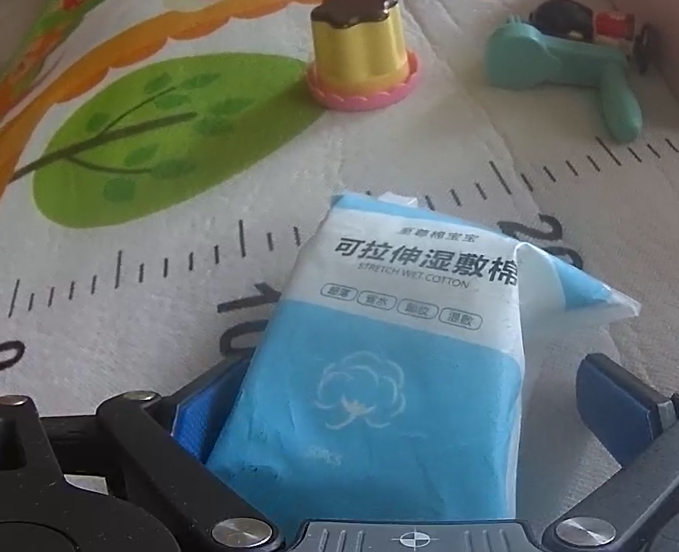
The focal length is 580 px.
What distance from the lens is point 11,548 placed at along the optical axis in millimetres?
58

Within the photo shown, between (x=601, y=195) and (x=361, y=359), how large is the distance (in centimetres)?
13.1

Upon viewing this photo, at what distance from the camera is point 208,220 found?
222 millimetres

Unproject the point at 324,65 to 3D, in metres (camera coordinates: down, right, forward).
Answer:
(-0.094, -0.008, 0.253)

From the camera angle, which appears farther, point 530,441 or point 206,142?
point 206,142

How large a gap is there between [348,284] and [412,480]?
1.88 inches

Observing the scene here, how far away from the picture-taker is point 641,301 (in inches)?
6.57

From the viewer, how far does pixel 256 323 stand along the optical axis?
0.608 ft

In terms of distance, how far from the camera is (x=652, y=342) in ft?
0.515

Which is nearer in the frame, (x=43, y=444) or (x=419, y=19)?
(x=43, y=444)

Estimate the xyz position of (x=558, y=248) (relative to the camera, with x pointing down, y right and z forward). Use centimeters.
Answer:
(-0.9, 7.3, 18.7)

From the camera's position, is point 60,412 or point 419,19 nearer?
point 60,412

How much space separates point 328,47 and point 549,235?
0.421 feet

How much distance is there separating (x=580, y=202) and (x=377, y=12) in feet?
0.390

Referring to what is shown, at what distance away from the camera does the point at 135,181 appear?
24.8 centimetres

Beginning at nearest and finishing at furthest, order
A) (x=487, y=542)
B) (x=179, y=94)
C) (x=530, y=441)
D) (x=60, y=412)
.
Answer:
1. (x=487, y=542)
2. (x=530, y=441)
3. (x=60, y=412)
4. (x=179, y=94)

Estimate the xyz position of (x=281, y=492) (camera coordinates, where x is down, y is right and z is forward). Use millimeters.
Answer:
(42, -12, 107)

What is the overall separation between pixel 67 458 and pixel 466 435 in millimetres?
71

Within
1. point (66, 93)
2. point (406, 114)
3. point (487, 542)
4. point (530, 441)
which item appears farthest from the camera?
point (66, 93)

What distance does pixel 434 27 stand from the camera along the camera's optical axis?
301 millimetres

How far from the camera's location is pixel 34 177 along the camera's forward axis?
268 millimetres

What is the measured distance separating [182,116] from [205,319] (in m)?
0.132

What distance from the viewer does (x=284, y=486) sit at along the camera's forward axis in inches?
4.21
